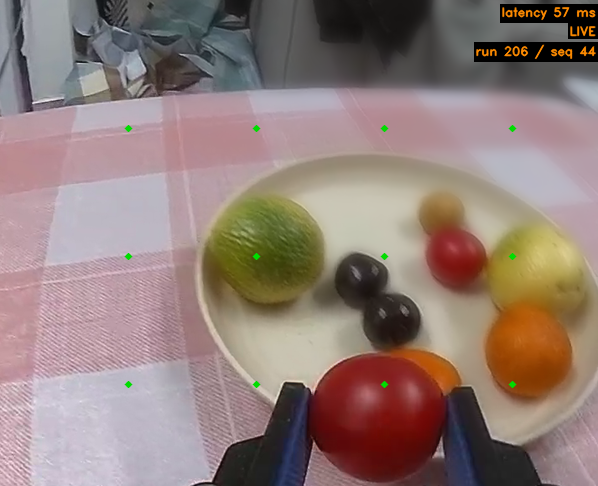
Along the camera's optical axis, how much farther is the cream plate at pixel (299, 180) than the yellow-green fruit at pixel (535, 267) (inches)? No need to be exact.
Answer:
I'd say 3in.
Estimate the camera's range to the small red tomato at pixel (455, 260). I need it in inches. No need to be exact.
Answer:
Close to 9in.
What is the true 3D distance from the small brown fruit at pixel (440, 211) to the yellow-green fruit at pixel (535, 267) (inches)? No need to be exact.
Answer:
Approximately 3in.
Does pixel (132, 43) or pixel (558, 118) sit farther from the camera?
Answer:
Pixel (132, 43) is further away.
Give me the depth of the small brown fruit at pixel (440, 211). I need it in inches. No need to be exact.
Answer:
The small brown fruit at pixel (440, 211) sits about 11in away.
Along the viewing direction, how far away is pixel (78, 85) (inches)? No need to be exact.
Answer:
Approximately 44in.
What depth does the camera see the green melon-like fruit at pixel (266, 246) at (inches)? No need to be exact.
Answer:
8in from the camera.
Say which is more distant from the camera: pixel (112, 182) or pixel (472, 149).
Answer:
I'd go with pixel (472, 149).
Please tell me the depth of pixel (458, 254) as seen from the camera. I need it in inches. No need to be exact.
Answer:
About 9in from the camera.
